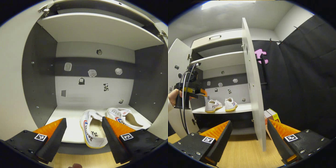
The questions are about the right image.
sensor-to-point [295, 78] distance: 933 mm.
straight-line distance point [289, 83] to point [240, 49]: 846 mm.
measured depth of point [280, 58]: 1042 mm.
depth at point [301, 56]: 785 mm.
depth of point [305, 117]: 710 mm.
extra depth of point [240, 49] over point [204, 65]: 149 mm.
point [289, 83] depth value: 1005 mm.
